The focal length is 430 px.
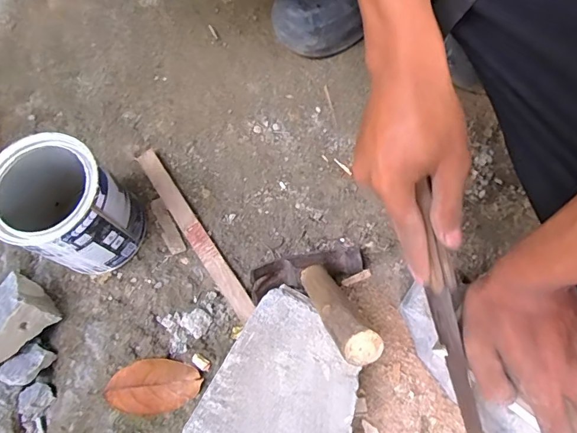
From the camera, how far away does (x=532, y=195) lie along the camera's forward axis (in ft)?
1.154

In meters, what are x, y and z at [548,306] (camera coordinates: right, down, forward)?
(0.184, 0.063, 0.306)

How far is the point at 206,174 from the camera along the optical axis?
528 millimetres

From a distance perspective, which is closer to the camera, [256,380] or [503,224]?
[256,380]

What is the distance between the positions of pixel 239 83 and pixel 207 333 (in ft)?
1.071

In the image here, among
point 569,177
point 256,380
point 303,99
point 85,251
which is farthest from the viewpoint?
point 303,99

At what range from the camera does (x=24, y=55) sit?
23.36 inches

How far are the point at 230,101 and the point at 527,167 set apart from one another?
14.38 inches

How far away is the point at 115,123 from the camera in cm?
55.4

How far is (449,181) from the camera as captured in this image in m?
0.294

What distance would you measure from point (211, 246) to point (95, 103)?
261 mm

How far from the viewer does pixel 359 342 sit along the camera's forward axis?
283mm

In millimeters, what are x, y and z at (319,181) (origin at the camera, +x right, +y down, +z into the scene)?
(38, -44, 530)

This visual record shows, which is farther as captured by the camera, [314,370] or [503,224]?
[503,224]

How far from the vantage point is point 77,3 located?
0.616m

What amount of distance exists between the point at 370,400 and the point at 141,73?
49.8 cm

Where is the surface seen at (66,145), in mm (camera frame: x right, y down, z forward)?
(-211, -68, 403)

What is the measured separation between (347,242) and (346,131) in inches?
5.67

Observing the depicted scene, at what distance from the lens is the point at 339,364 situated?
1.253 feet

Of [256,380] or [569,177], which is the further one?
[256,380]

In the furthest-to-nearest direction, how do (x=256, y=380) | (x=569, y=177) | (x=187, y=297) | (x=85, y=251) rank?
(x=187, y=297)
(x=85, y=251)
(x=256, y=380)
(x=569, y=177)

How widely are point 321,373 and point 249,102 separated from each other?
1.162 feet

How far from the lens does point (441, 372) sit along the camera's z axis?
16.14 inches
